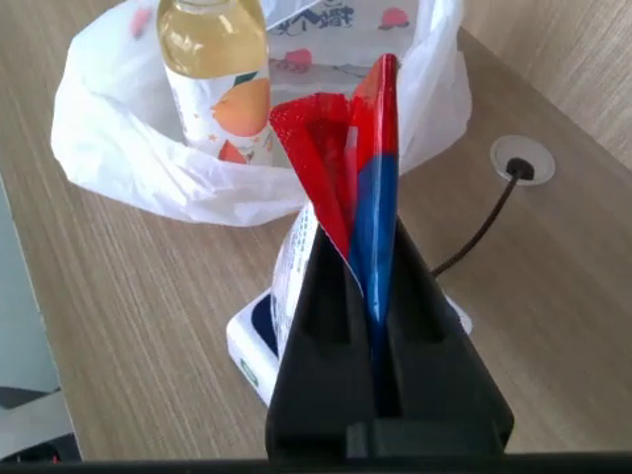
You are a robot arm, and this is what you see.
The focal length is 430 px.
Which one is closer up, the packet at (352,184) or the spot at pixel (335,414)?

the spot at pixel (335,414)

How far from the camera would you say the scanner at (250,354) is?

about 0.229m

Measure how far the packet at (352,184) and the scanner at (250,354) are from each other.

about 0.162m

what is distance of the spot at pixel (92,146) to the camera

about 0.291m

